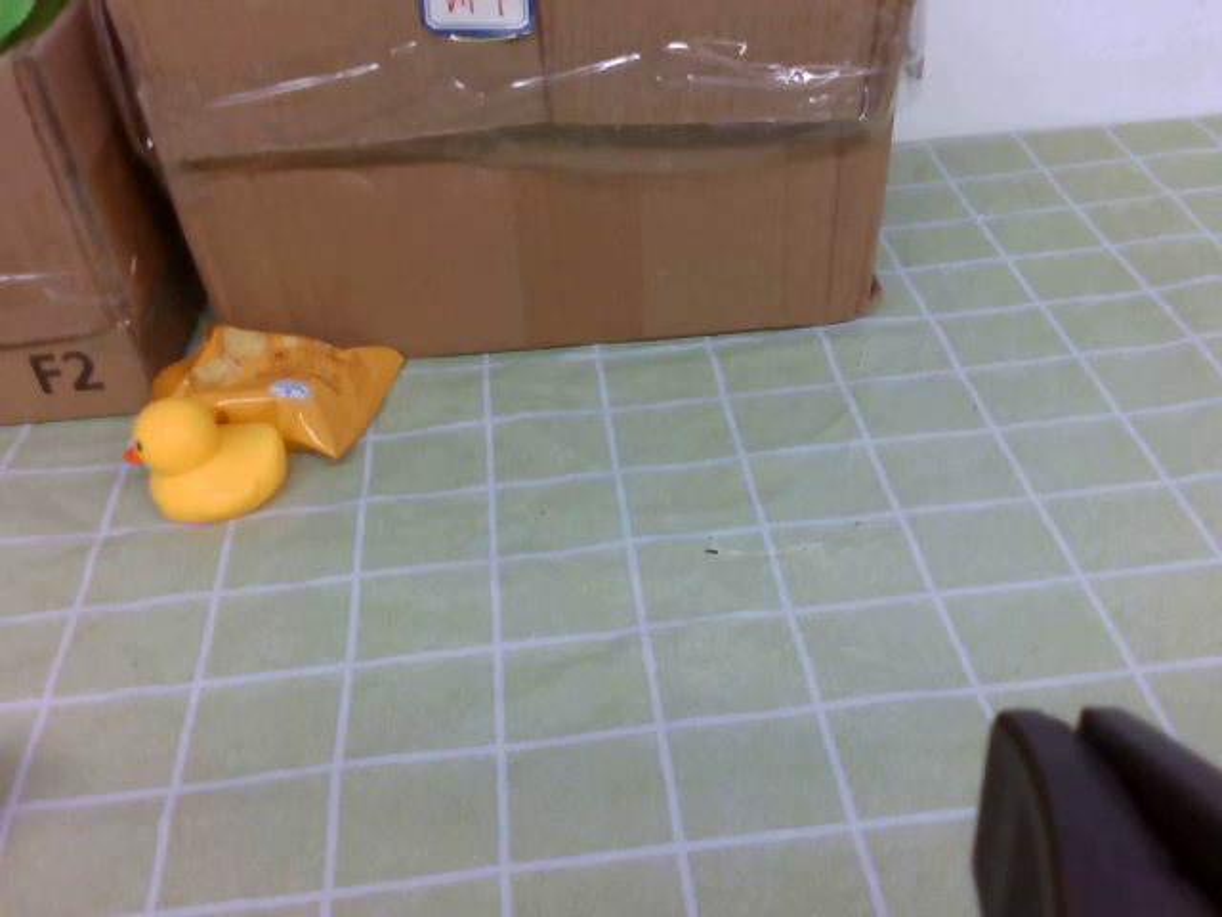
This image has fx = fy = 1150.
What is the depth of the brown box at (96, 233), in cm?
46.4
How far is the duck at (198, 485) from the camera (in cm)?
42.8
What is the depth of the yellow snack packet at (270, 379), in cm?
46.6
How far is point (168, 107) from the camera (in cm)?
42.7
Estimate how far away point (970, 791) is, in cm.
33.7
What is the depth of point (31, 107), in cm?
40.0
